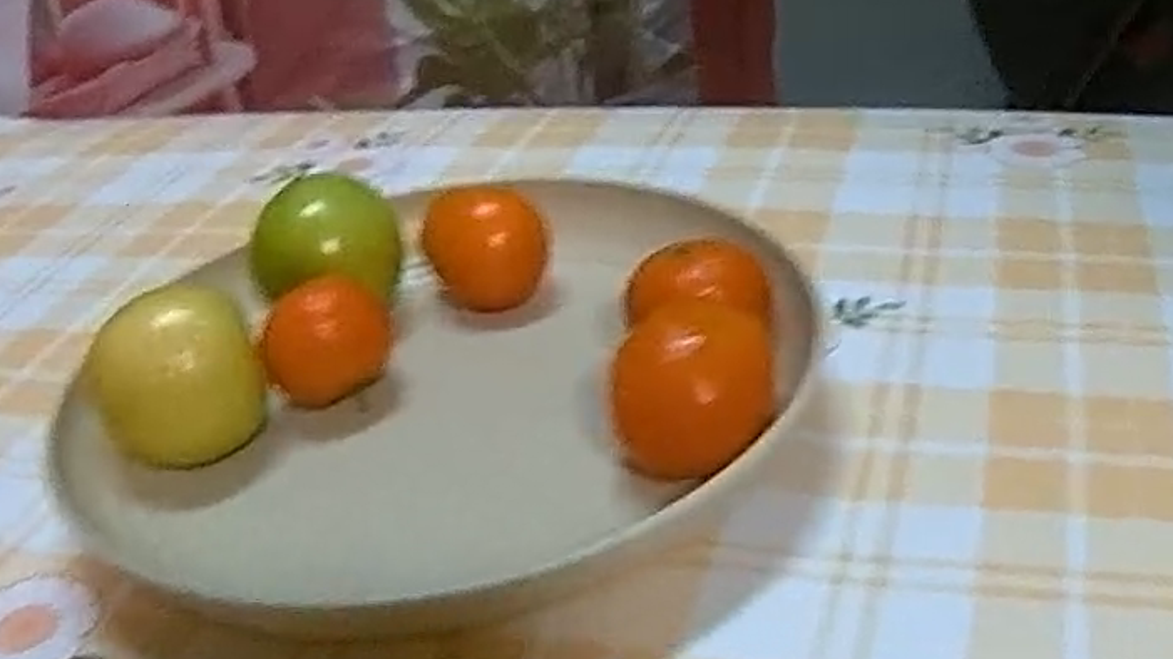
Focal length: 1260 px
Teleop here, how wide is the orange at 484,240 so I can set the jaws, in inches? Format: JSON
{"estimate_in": 1.4}

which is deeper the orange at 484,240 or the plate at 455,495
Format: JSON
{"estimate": "orange"}

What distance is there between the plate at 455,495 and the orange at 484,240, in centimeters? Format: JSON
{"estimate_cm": 8.9}

